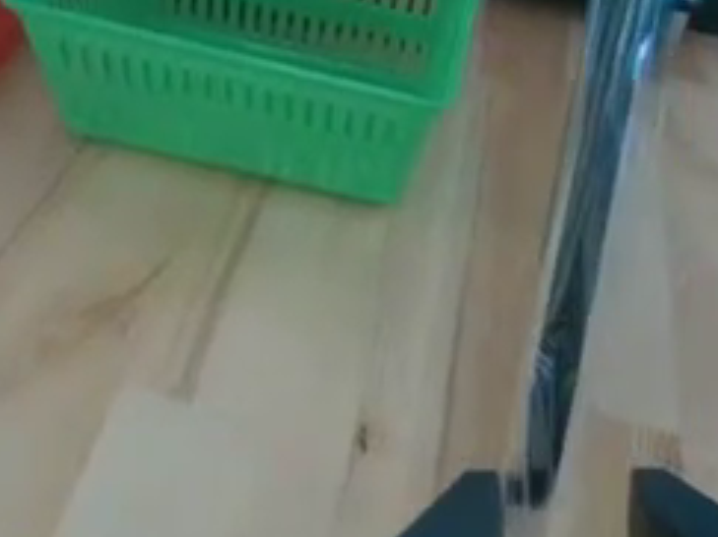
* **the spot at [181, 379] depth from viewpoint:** 30 cm
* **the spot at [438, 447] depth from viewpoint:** 29 cm
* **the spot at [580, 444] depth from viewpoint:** 30 cm
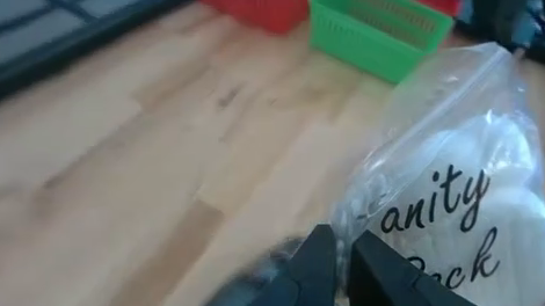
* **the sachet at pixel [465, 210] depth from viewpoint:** 10 cm
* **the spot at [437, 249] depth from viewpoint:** 10 cm
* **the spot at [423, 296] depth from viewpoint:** 6 cm
